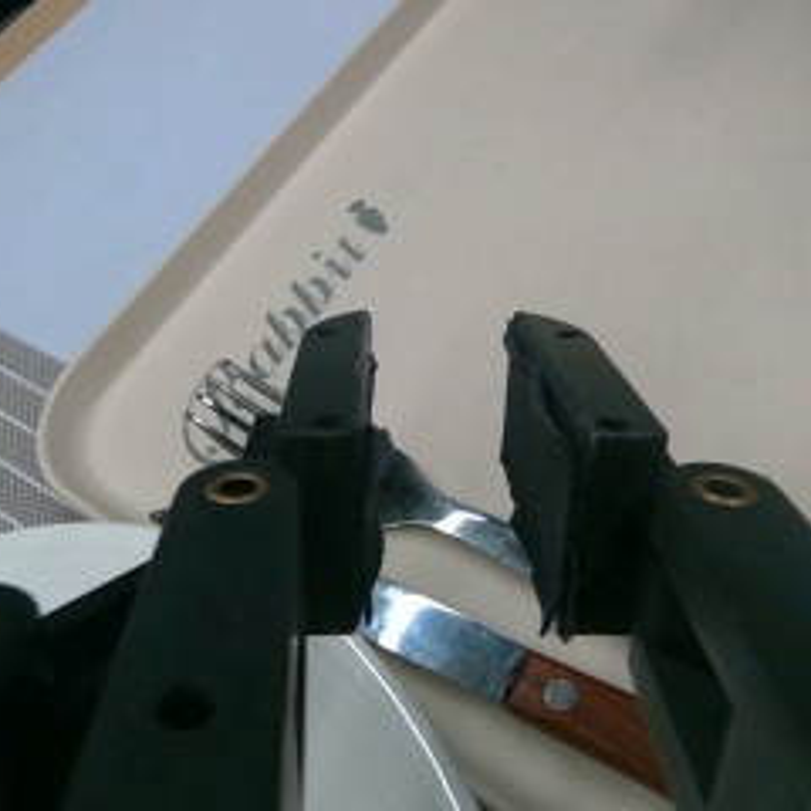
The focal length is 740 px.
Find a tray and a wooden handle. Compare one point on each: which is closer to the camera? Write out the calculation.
Tray: pixel (789, 194), depth ≈ 20.1 cm
Wooden handle: pixel (599, 721), depth ≈ 13.7 cm
Compare the depths: 13.7 < 20.1
Answer: wooden handle
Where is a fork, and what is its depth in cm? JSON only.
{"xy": [413, 505], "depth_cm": 17.9}
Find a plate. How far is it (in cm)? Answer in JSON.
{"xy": [383, 768], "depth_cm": 12.5}
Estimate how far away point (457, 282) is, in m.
0.217
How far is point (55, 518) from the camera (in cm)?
21.3
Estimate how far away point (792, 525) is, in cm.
7.1
